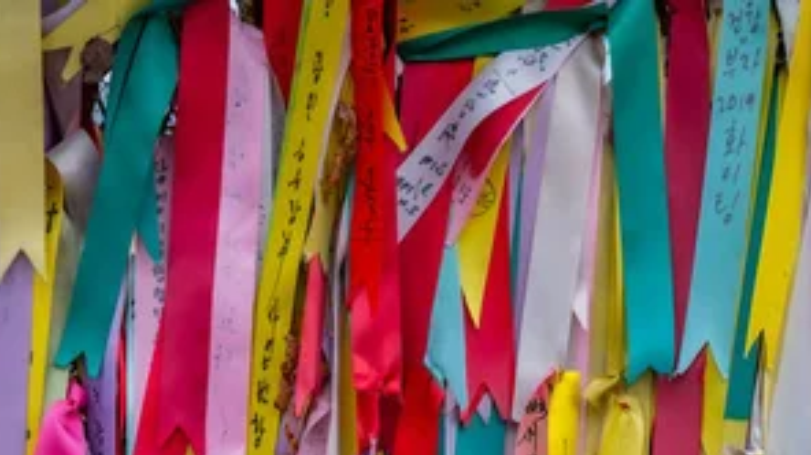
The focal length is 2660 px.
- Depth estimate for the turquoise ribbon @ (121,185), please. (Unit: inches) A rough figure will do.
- approx. 63 inches
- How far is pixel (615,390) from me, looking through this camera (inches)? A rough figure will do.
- approx. 65 inches
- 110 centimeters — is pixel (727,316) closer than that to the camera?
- no
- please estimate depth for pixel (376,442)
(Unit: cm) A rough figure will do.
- approx. 163 centimeters
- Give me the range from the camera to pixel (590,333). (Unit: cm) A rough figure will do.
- approx. 164 centimeters
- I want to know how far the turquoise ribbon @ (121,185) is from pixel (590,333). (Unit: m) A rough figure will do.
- approx. 0.30 meters
